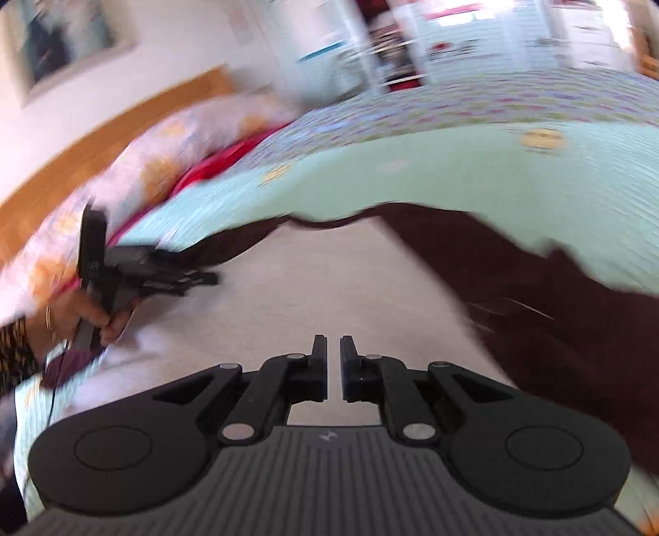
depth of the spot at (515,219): 218mm
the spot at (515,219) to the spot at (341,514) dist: 249mm
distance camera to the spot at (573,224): 186mm
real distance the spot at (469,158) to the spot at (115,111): 1695mm
